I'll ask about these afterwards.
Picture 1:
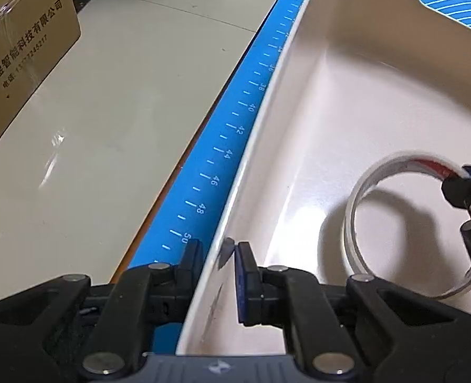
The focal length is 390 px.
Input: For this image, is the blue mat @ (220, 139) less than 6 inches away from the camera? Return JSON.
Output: {"result": false}
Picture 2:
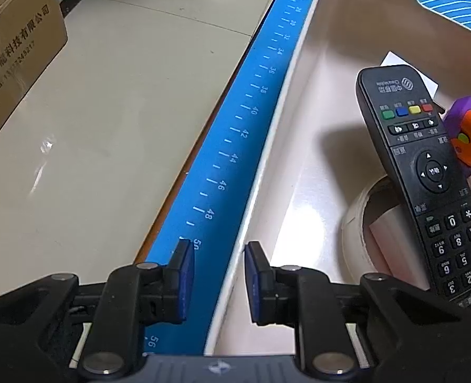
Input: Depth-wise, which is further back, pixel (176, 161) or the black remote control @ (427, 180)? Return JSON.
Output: {"result": "pixel (176, 161)"}
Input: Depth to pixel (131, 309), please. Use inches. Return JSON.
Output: {"result_in": 3.1}
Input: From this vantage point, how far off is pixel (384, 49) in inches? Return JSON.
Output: {"result_in": 11.0}
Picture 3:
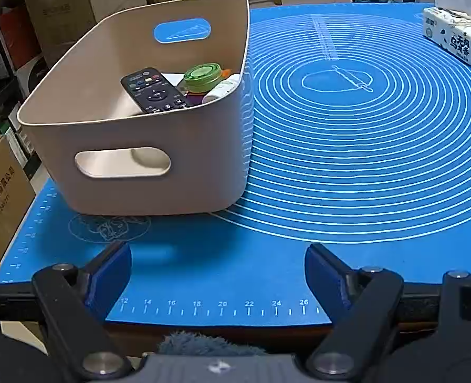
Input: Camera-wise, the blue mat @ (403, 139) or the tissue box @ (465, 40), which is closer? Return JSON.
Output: {"result": "blue mat"}
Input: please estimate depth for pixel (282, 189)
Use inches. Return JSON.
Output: {"result_in": 14.5}
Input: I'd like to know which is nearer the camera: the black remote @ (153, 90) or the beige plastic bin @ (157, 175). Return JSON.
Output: {"result": "beige plastic bin"}
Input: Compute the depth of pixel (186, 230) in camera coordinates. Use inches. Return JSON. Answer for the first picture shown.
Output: {"result_in": 8.7}
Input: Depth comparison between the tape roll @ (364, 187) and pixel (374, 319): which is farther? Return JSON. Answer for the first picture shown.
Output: {"result": "tape roll @ (364, 187)"}
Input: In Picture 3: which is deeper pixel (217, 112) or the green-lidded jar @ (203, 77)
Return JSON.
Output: {"result": "green-lidded jar @ (203, 77)"}
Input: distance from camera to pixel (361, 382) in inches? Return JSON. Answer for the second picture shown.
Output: {"result_in": 2.3}
